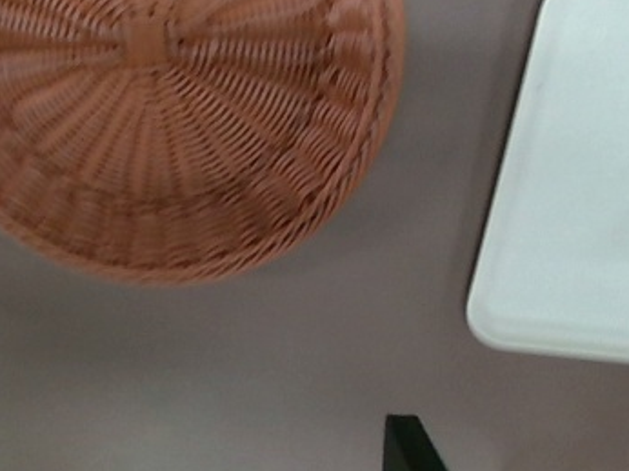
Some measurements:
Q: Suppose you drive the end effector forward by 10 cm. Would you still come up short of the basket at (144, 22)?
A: Yes.
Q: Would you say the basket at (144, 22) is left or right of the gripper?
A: Left.
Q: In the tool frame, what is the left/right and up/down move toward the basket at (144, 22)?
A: 4.0 cm left and 11.2 cm up.
